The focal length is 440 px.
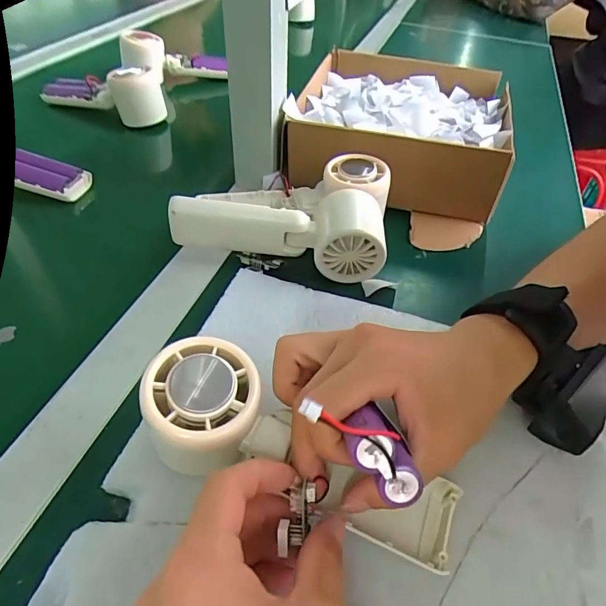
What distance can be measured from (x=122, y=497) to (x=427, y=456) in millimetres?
158

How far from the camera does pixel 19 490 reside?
232 millimetres

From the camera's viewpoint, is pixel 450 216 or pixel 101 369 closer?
pixel 101 369

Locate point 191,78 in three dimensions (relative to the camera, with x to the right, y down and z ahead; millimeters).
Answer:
(-160, -322, 630)

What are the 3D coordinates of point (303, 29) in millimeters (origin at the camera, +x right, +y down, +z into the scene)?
(1, -547, 877)

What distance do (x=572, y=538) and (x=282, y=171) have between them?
36.2 cm

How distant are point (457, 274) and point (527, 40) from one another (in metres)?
0.786

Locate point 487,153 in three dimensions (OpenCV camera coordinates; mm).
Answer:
(154, -124, 365)

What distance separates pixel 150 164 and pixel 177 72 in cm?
16.1

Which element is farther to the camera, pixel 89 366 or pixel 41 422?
pixel 89 366

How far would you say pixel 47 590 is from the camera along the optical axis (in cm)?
19.5

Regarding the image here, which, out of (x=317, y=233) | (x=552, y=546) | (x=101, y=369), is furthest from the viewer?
(x=317, y=233)

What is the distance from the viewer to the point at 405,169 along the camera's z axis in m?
0.391

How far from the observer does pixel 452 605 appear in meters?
0.200

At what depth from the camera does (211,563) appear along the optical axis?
13.8cm

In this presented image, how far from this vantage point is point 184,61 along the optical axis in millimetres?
616

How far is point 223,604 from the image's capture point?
13.0 cm

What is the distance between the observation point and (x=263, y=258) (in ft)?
1.164

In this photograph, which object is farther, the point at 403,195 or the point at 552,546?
the point at 403,195

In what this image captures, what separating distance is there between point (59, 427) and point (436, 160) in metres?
0.346

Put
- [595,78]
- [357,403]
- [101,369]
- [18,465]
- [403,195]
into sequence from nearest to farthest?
[357,403] → [18,465] → [101,369] → [403,195] → [595,78]

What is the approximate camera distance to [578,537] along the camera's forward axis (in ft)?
0.725
